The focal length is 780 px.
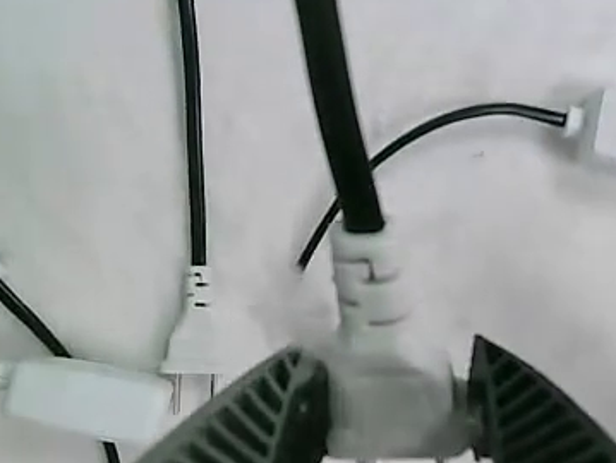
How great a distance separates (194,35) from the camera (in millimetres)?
269

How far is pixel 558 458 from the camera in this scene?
0.10m

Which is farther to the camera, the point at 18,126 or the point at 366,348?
the point at 18,126

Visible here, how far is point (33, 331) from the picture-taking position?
0.28 m

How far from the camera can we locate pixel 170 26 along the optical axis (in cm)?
27.2

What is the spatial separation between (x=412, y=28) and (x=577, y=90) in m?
0.06

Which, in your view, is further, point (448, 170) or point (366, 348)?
point (448, 170)

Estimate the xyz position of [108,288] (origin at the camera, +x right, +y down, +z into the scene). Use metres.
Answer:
(-0.070, 0.020, 0.285)

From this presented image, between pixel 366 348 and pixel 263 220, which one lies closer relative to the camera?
pixel 366 348

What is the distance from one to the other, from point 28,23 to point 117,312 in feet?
0.34

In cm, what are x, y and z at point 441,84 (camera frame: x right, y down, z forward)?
(4.7, -5.2, 27.1)

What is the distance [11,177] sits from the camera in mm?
281

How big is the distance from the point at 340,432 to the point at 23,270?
197mm

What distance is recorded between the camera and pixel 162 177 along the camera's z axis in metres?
0.28

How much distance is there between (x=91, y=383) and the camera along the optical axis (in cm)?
28.0

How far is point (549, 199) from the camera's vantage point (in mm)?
274

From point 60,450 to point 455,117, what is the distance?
18.5cm

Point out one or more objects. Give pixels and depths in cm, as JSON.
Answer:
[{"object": "white two-prong plug", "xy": [393, 412], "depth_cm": 11.7}]
